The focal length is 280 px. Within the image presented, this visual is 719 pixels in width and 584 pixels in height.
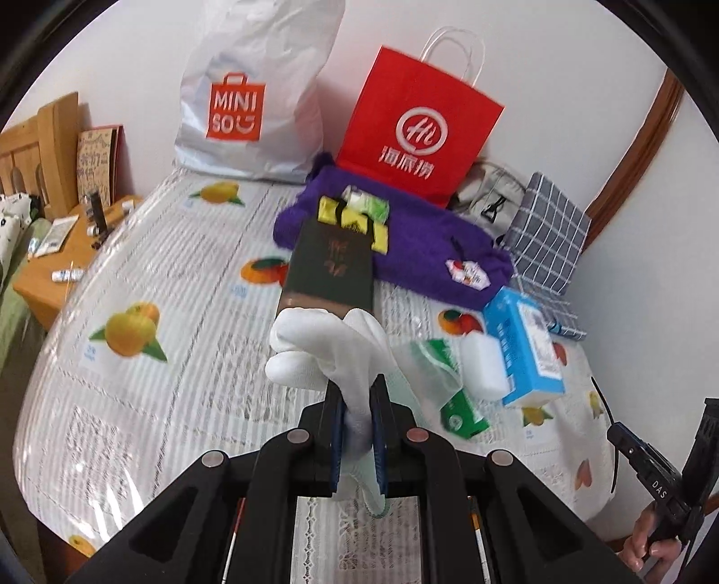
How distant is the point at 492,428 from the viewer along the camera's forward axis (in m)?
0.27

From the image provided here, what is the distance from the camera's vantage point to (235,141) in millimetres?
309

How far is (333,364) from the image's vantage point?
0.11 meters

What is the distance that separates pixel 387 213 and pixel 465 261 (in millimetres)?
162

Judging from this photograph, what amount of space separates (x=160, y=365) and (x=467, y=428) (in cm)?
30.6

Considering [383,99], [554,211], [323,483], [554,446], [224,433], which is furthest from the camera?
[554,211]

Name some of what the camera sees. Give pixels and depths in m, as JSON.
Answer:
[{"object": "white fabric glove", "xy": [324, 351], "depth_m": 0.107}, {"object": "purple fleece towel", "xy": [423, 238], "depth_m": 0.447}]

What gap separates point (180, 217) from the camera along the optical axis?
0.30 m

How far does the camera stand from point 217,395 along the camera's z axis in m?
0.20

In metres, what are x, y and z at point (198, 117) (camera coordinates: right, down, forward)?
(-0.227, -0.284, 0.281)

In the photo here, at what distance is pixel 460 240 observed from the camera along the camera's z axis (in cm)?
48.9

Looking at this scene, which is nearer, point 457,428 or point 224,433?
point 224,433

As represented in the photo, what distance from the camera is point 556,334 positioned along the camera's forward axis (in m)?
0.46

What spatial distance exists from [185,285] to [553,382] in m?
0.45

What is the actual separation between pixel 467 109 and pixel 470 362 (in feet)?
1.30

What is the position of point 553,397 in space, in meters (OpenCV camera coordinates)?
(0.264, 0.113, 0.284)

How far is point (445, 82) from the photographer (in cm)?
30.3

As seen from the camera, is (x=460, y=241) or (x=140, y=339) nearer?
(x=140, y=339)
